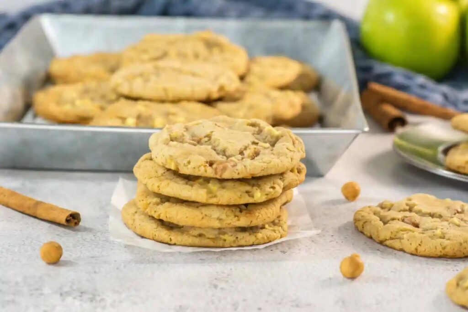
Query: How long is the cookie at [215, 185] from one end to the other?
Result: 8.0 cm.
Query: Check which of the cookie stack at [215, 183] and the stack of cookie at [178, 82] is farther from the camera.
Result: The stack of cookie.
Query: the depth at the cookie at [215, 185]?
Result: 48.6 cm.
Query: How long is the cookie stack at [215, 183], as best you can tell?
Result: 9.0 cm.
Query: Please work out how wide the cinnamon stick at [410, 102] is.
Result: 1.1 cm.
